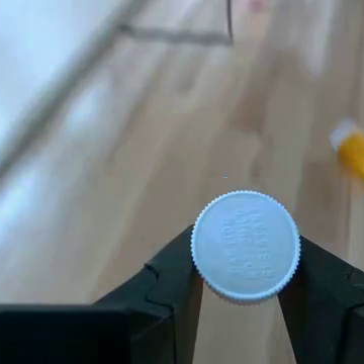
true width of the white cap @ x=246, y=246 (inches) = 1
